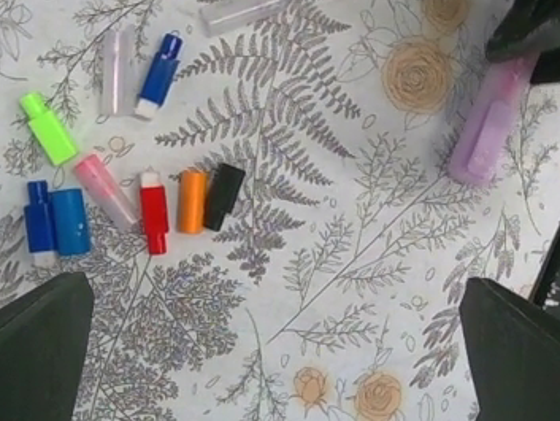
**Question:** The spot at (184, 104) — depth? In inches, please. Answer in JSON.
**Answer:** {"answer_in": 13.3}

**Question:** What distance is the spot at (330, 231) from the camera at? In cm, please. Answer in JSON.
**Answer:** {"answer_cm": 35.9}

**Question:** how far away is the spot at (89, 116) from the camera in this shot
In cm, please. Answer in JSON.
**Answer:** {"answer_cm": 33.0}

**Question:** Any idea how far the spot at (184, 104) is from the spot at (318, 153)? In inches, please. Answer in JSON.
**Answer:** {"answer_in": 2.9}

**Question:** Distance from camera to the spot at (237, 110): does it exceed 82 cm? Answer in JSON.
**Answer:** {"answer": false}

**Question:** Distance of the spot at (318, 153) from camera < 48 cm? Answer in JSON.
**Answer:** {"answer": true}

